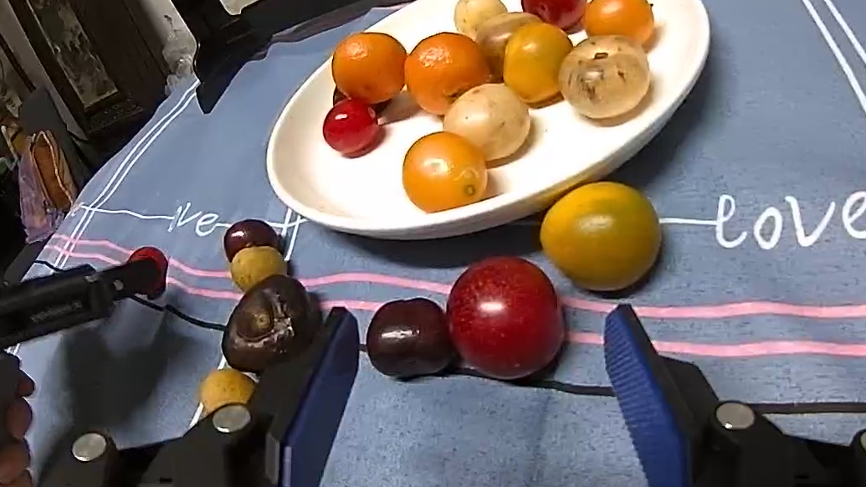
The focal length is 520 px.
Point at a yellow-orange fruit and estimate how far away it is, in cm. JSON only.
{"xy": [601, 235], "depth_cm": 16.5}
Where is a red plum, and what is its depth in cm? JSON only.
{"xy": [506, 316], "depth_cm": 15.1}
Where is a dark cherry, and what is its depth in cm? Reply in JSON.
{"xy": [408, 337], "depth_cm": 17.1}
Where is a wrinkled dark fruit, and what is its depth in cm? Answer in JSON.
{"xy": [270, 320], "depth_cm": 20.1}
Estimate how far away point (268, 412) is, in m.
0.078
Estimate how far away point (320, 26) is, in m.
0.527
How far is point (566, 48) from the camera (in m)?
0.250
